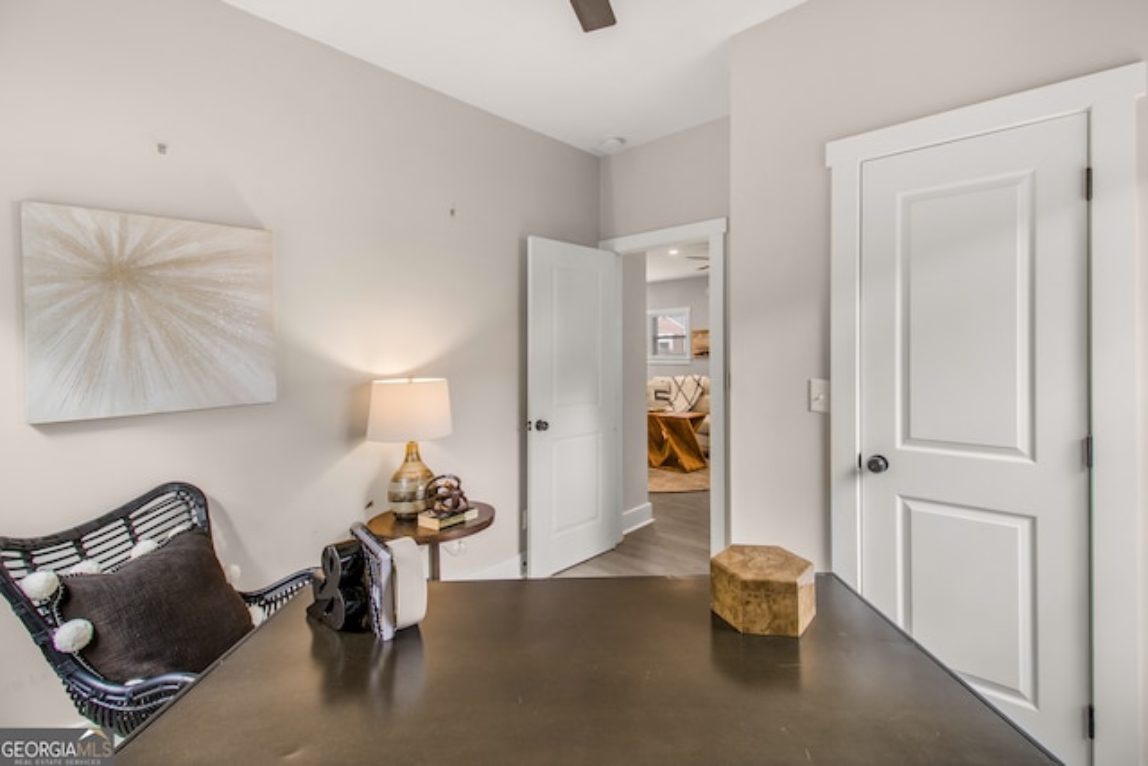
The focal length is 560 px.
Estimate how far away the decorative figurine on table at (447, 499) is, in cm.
244.5
